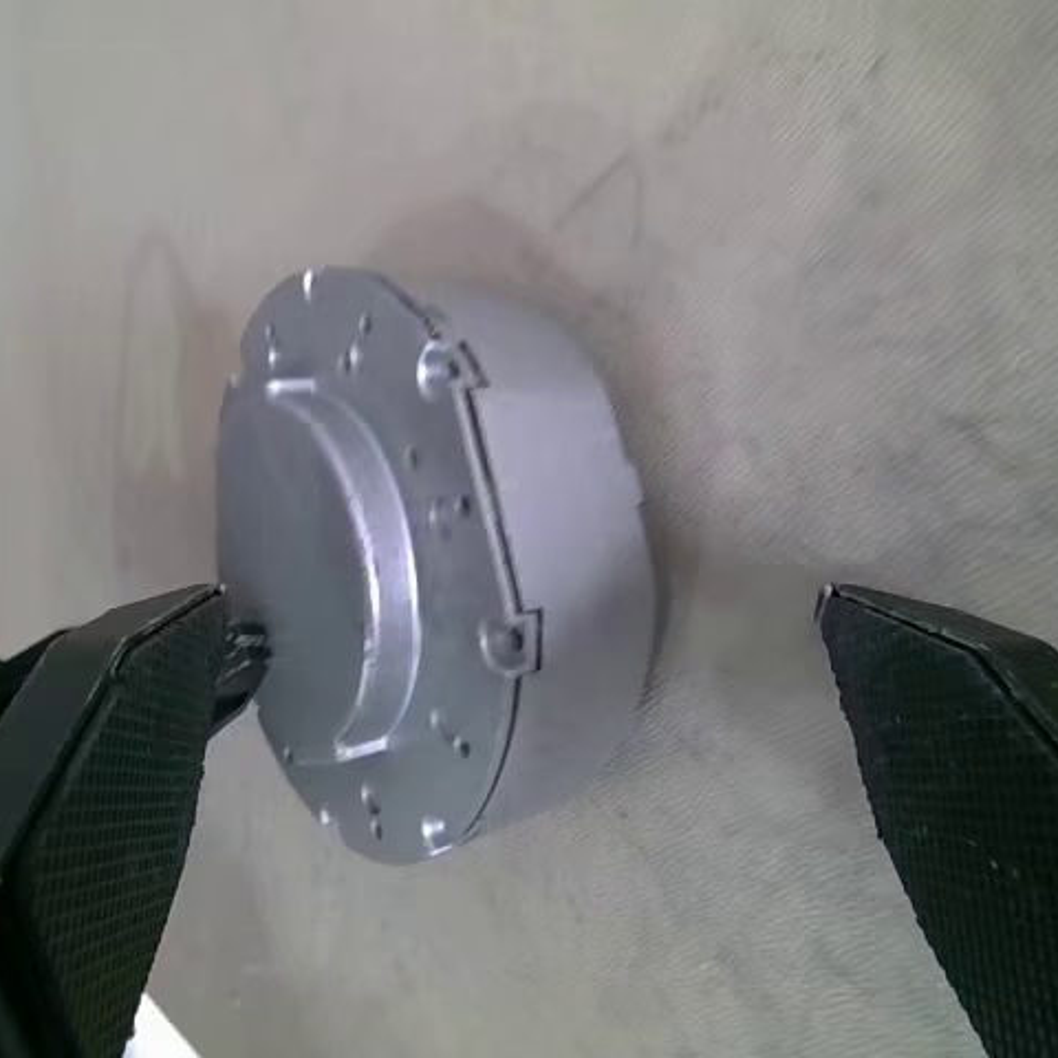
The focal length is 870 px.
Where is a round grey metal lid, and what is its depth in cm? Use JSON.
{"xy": [395, 494], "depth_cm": 11.3}
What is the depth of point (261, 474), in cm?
13.6
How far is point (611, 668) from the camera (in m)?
0.109
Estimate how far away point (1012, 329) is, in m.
0.084
